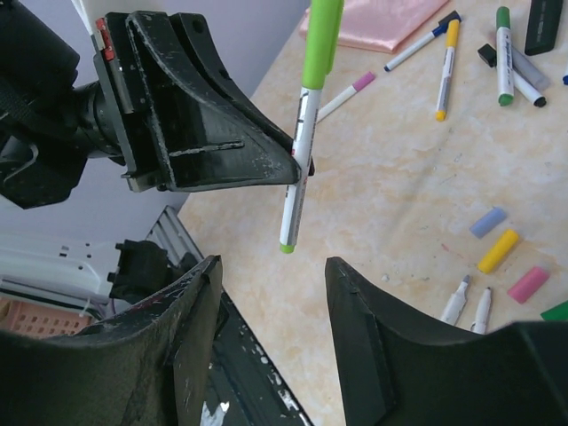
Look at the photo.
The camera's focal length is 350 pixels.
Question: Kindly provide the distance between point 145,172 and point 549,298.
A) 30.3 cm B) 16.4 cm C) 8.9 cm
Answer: A

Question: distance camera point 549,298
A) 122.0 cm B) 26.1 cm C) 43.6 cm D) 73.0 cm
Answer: B

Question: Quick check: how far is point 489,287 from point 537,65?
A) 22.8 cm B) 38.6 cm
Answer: A

